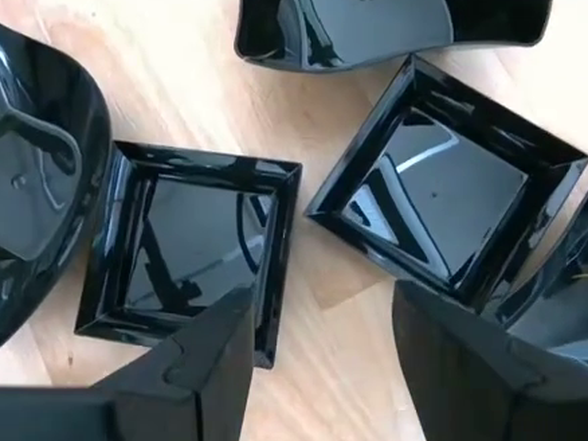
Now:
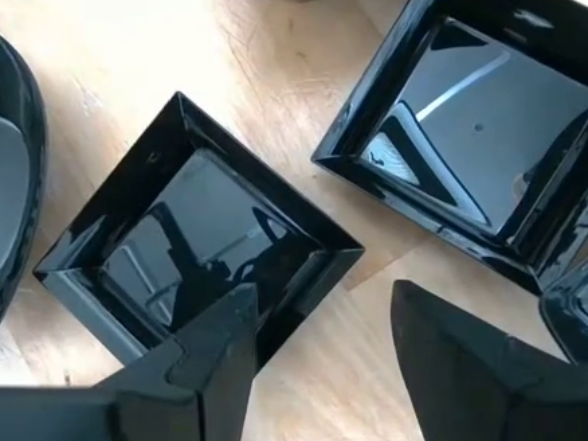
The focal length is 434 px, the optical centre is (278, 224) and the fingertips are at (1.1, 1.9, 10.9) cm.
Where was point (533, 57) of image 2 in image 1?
[476, 142]
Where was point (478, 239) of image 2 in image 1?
[434, 284]
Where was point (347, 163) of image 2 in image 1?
[331, 219]
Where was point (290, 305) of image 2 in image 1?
[272, 316]
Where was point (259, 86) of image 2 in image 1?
[271, 136]
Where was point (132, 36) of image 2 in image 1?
[171, 78]
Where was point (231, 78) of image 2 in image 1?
[249, 126]
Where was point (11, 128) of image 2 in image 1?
[69, 139]
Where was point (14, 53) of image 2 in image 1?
[94, 83]
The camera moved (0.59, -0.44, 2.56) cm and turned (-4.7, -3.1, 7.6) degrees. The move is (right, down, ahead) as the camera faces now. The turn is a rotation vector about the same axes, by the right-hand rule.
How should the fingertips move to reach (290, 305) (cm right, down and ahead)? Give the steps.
Match in image 1: (272, 316)
Lens distortion: small
Without the rotation = (272, 316) rotated by (4.7, 3.1, -7.6) degrees = (305, 278)
Shift in y = 278 - 305 = -27 px
Pixels from centre = 278 - 224 = 54 px
Depth = (focal length * move down - pixels from centre * move ahead) / shift = (434 * (-0.44) - 54 * 2.56) / (-27) = (-190.96 - 138.24) / (-27) = -329.2 / (-27) = 12.2 cm
Right of the camera = (x - centre x) * depth / focal length = (290 - 278) * 12.2 / 434 = 0.3 cm
Down from the camera = (y - centre y) * depth / focal length = (305 - 224) * 12.2 / 434 = 2.3 cm
Offset = (right, down, depth) - fingertips = (0.3, 2.3, 12.2) - (1.1, 1.9, 10.9) = (-0.8, 0.4, 1.3) cm
Between the fingers? maybe
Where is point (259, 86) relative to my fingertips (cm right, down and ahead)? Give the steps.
Match in image 1: (271, 136)
Lens distortion: small
Without the rotation = (271, 136) rotated by (4.7, 3.1, -7.6) degrees = (280, 99)
Shift in x = 280 - 259 = 21 px
Pixels from centre = 280 - 278 = 2 px
Depth = (focal length * move right - pixels from centre * move ahead) / shift = (434 * 0.59 - 2 * 2.56) / 21 = (256.06 - 5.12) / 21 = 250.94 / 21 = 11.9 cm
Right of the camera = (x - centre x) * depth / focal length = (259 - 278) * 11.9 / 434 = -0.5 cm
Down from the camera = (y - centre y) * depth / focal length = (86 - 224) * 11.9 / 434 = -3.8 cm
Offset = (right, down, depth) - fingertips = (-0.5, -3.8, 11.9) - (1.1, 1.9, 10.9) = (-1.6, -5.7, 1.0) cm
Between the fingers? no
